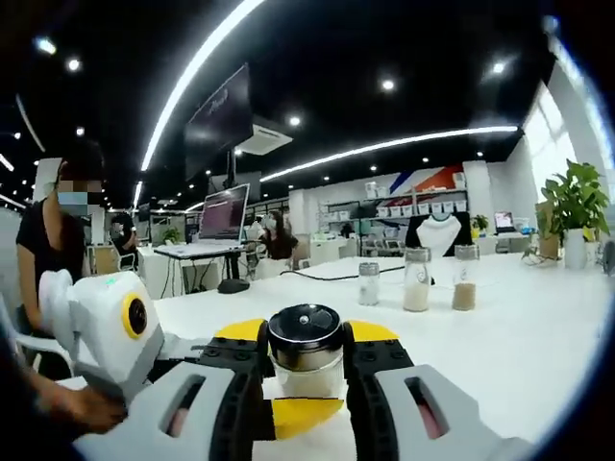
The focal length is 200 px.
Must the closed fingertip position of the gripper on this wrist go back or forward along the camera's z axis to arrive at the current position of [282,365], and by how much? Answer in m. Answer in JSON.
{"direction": "back", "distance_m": 0.032}

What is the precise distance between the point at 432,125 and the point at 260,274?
13.181ft

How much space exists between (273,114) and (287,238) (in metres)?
2.029

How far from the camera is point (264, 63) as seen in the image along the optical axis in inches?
68.32

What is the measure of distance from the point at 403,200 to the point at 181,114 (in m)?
5.157

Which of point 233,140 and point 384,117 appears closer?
point 233,140

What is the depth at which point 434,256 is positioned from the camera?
1014 mm

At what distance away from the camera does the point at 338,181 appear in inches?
227.99

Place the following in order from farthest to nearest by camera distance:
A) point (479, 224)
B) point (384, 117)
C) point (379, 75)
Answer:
point (384, 117)
point (479, 224)
point (379, 75)

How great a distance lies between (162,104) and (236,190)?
2.705 metres

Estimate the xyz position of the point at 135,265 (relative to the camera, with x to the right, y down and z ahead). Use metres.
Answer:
(-2.749, 0.570, 2.390)

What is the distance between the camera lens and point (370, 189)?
5.238m

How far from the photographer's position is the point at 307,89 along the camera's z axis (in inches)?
91.07

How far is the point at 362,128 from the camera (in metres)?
3.370

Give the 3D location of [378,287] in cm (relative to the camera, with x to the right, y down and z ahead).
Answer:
(15.5, 12.2, 40.1)

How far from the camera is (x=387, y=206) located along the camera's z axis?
5022 mm

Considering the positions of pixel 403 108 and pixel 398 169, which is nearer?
pixel 403 108

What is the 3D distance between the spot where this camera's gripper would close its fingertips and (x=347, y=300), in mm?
353

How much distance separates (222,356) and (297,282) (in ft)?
1.939

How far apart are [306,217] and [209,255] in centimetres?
521.9

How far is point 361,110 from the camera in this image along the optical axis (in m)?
2.829

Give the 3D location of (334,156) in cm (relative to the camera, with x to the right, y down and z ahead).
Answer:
(63.5, -159.3, 412.3)

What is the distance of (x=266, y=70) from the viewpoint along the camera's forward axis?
186.3cm

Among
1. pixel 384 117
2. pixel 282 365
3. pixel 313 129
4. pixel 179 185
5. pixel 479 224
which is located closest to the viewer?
pixel 282 365

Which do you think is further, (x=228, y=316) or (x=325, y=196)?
(x=325, y=196)

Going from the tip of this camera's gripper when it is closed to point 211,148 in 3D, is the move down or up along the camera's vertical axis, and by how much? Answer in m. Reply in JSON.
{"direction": "up", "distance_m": 0.400}

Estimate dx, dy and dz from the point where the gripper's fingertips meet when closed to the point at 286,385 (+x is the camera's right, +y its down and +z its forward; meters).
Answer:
(-0.022, 0.039, -0.031)
